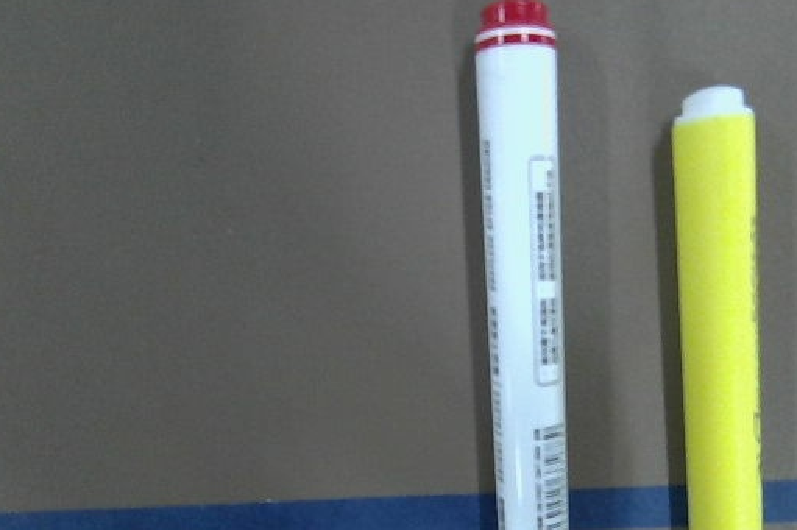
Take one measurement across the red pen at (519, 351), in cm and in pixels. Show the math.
Real size ≈ 1.5 cm
Opposite edges: (490, 353), (563, 350)
Size in pixels = √((563 - 490)² + (353 - 350)²) = 73 px
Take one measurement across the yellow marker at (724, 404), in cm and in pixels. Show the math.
Real size ≈ 1.5 cm
Opposite edges: (683, 406), (760, 403)
Size in pixels = √((760 - 683)² + (406 - 403)²) = 77 px
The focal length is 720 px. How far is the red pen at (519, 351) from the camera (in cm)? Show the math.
Distance = focal length × real size / size in pixels = 720 × 1.5 / 73 = 14.8 cm
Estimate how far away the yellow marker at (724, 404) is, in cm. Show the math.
Distance = focal length × real size / size in pixels = 720 × 1.5 / 77 = 14.0 cm
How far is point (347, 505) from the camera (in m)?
0.163
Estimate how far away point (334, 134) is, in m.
0.149
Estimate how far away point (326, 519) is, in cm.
16.3
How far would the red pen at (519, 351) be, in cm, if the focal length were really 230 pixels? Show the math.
Distance = focal length × real size / size in pixels = 230 × 1.5 / 73 = 4.7 cm
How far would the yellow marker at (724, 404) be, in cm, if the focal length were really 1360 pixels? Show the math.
Distance = focal length × real size / size in pixels = 1360 × 1.5 / 77 = 26.5 cm
